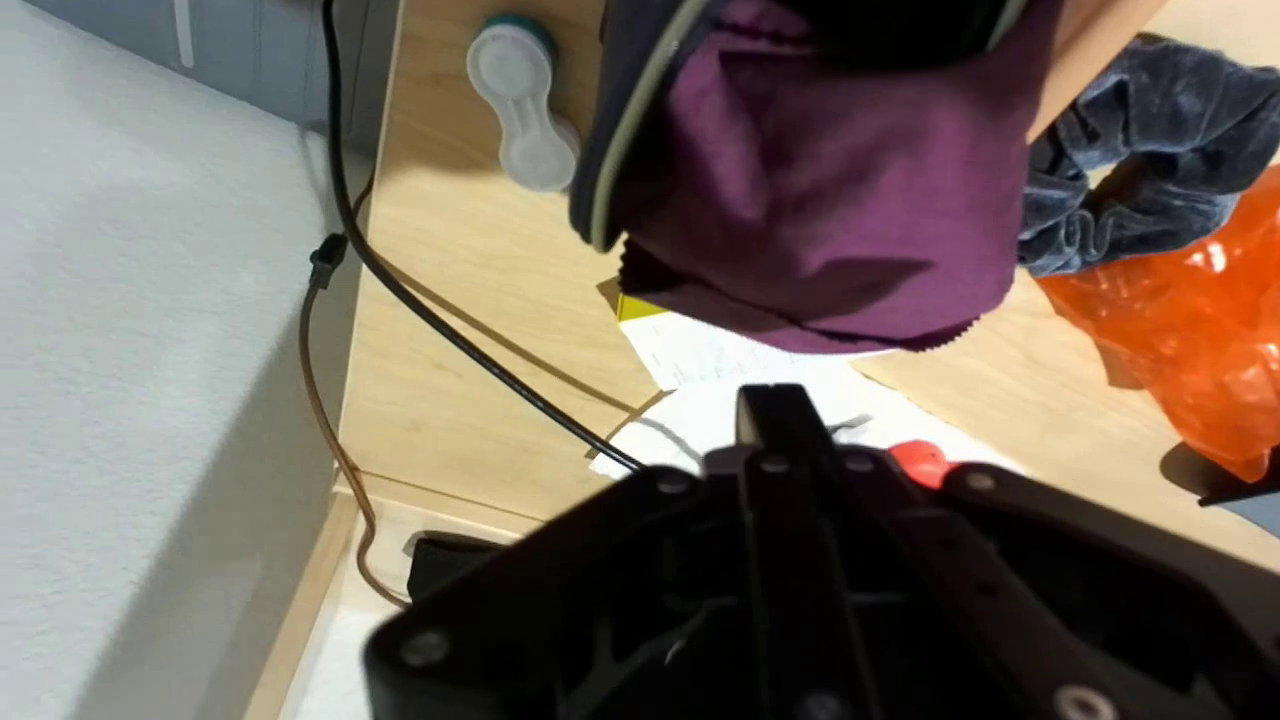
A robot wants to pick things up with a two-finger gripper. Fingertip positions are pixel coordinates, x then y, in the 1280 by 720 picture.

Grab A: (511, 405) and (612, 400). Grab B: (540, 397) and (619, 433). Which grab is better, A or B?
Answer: A

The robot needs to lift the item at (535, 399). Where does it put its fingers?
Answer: [[549, 423], [593, 396]]

